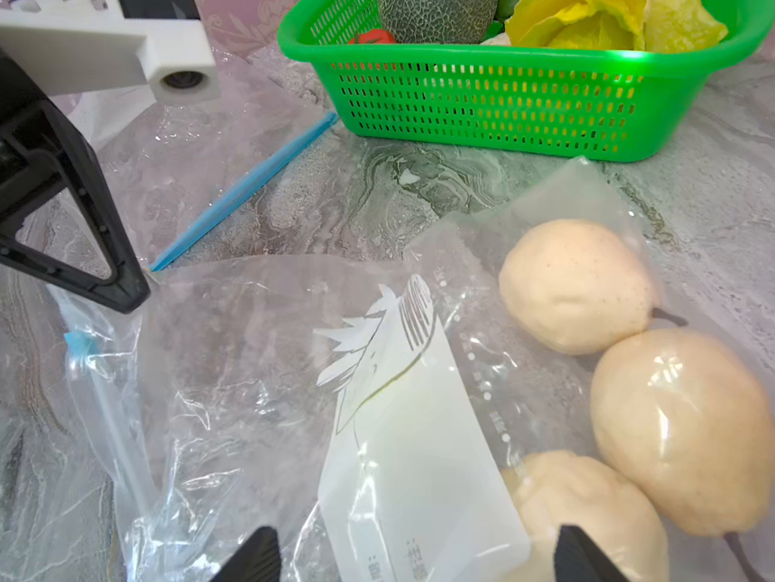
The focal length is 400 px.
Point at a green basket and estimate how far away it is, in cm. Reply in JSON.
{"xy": [558, 102], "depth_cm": 30.1}
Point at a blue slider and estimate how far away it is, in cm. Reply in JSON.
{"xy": [255, 179], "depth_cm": 40.2}
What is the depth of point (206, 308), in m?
0.332
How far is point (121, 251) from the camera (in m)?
0.183
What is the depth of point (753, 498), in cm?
16.0
